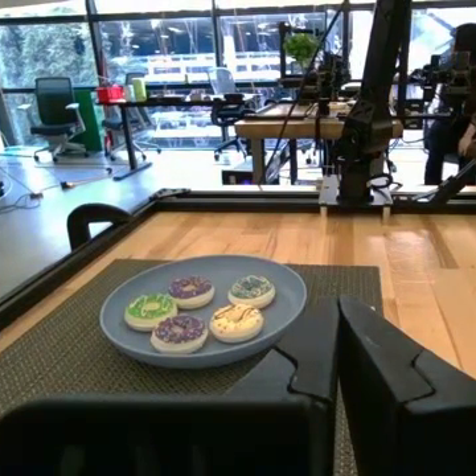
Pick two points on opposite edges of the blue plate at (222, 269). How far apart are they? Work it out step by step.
Real size ≈ 19.2 cm
Opposite edges: (101, 325), (305, 299)
Size in pixels = √((305 − 101)² + (325 − 299)²) = 206 px
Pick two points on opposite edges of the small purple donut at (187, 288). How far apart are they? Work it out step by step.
Real size ≈ 4.6 cm
Opposite edges: (169, 287), (212, 287)
Size in pixels = 212 − 169 = 43 px
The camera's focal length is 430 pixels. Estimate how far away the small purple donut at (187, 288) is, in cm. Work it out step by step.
Distance = focal length × real size ÷ size in pixels = 430 × 4.6 ÷ 43 = 46.0 cm
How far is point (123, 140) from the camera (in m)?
4.334
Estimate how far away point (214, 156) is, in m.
4.414
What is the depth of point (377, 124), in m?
0.684
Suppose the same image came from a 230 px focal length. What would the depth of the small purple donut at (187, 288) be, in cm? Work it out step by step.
Distance = focal length × real size ÷ size in pixels = 230 × 4.6 ÷ 43 = 24.6 cm
